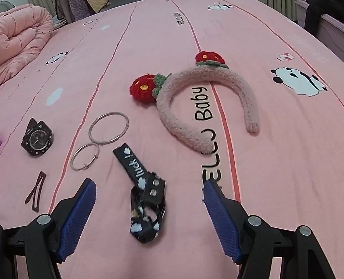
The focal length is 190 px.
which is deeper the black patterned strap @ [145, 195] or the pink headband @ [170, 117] The more distant is the pink headband.
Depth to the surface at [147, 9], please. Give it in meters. Roughly 0.867 meters.
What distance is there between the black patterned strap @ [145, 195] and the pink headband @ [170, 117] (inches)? About 4.4 inches, straight-line.
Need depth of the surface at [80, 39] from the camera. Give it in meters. 0.764 meters.
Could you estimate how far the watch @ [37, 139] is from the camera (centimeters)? Close to 28.1 centimeters.
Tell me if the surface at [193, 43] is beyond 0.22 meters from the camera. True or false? True.
